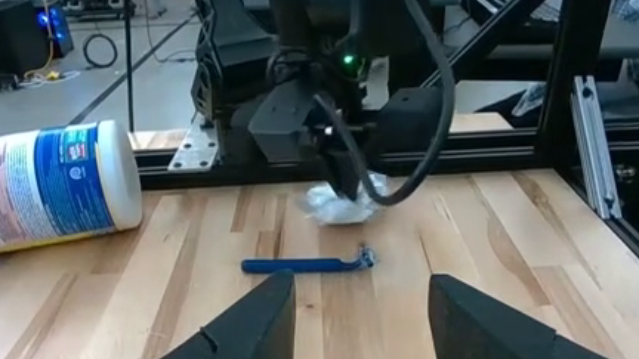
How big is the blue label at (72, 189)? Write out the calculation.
Real span ≈ 9.5 cm
Edge pixels: (62, 128), (80, 232)
Span in pixels = √((80 − 62)² + (232 − 128)²) = 106 px
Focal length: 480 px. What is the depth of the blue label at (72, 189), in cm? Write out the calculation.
Depth = focal length × real span / span in pixels = 480 × 9.5 / 106 = 43.0 cm
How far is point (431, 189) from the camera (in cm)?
52.0
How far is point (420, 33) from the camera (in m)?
0.308
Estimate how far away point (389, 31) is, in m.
0.300
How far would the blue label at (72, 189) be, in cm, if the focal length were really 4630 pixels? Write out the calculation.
Depth = focal length × real span / span in pixels = 4630 × 9.5 / 106 = 415.0 cm
